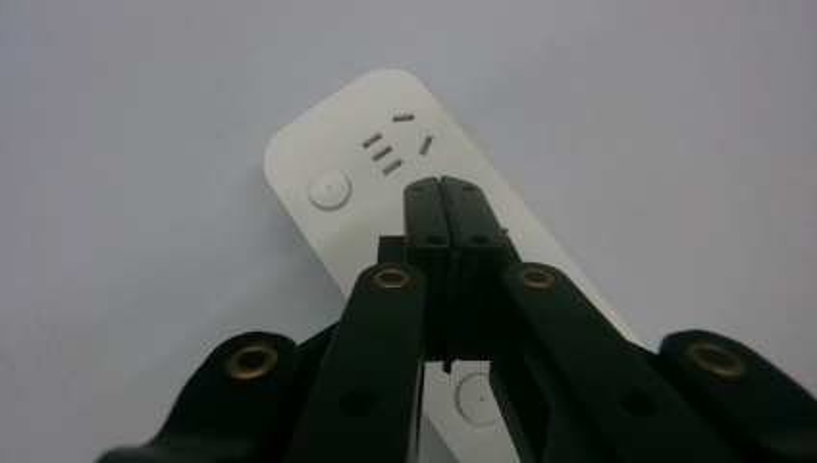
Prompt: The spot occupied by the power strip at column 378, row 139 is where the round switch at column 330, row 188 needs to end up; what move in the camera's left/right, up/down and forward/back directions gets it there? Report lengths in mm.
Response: Right by 16 mm, then up by 18 mm, then forward by 6 mm

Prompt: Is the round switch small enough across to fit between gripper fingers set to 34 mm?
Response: Yes

